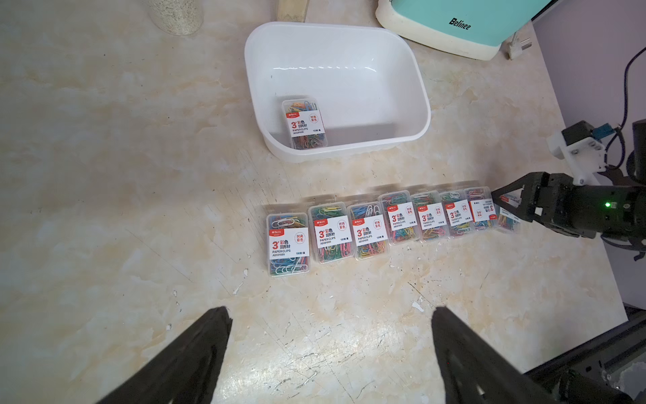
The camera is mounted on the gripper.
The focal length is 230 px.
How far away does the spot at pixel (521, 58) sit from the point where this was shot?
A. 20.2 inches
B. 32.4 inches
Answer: A
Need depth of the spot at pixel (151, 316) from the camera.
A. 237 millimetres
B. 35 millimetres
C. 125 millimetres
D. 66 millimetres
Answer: A
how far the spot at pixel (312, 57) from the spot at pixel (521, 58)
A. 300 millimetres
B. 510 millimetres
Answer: B
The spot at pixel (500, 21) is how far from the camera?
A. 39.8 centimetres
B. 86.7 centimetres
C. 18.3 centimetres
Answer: A
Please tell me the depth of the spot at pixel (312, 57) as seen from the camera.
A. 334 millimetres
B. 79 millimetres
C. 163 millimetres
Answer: A
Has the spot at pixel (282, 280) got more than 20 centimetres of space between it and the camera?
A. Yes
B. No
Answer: A
